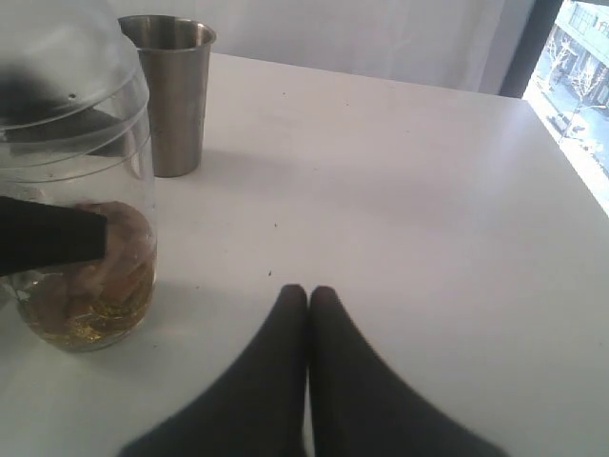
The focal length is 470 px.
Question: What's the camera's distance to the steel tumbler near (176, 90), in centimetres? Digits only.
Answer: 38.4

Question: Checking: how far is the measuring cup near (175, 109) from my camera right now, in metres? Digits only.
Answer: 0.397

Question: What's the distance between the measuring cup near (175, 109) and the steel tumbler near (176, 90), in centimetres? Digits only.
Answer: 1.9

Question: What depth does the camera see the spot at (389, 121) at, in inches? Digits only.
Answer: 23.6

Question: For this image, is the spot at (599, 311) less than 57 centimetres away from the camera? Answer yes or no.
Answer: Yes

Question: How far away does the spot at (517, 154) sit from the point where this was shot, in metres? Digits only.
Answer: 0.561

